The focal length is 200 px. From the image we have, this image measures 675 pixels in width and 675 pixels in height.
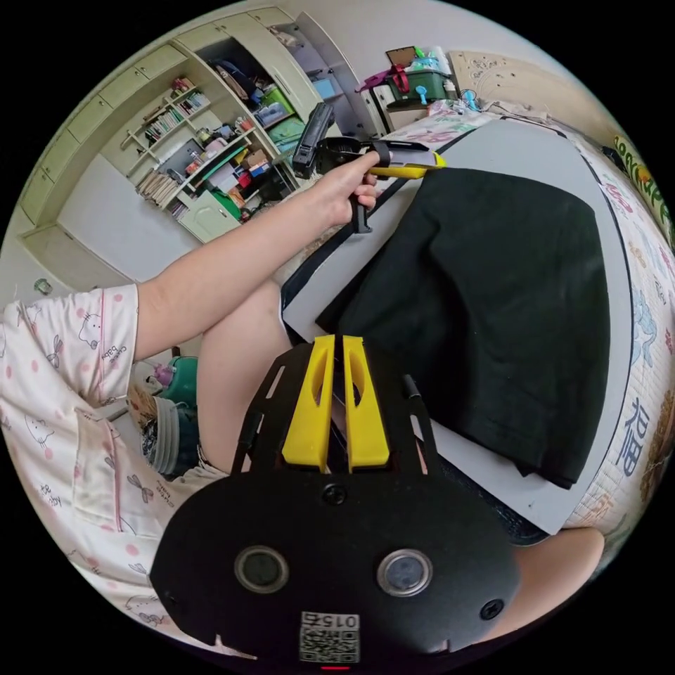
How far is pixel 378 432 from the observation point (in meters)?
0.067

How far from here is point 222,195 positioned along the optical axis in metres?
2.074

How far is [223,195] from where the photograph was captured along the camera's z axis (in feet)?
6.863

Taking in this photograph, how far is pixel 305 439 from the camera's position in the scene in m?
0.065

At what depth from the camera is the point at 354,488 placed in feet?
0.152

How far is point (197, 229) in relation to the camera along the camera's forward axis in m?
1.944

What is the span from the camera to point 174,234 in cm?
200.4

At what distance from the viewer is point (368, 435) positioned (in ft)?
0.218

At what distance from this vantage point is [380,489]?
0.046 metres

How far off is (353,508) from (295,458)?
0.026 meters

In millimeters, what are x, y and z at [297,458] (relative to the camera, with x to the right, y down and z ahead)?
(-13, 39, 59)

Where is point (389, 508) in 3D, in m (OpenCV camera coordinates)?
(0.014, 0.044, 0.041)

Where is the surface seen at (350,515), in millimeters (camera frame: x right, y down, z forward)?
(4, 45, 40)
